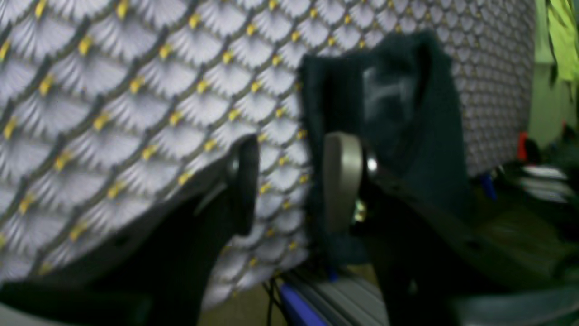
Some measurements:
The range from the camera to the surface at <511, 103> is 46.7 centimeters.
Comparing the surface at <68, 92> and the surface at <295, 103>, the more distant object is the surface at <295, 103>.
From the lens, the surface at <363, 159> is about 9.5 centimeters away.
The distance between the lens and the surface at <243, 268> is 19.6 centimeters.
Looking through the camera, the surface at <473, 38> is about 35.1 centimeters away.
